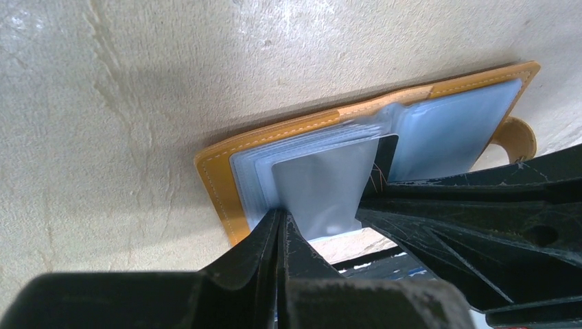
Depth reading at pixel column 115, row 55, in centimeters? 8.0
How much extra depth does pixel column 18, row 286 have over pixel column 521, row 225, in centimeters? 3.2
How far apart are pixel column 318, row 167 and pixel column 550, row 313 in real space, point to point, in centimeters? 10.8
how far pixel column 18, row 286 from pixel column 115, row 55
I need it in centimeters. 13.2
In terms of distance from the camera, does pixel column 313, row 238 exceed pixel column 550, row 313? yep
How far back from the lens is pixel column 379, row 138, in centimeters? 13.2
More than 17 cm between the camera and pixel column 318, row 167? nope
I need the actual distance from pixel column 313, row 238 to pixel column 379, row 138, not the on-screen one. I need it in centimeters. 7.5
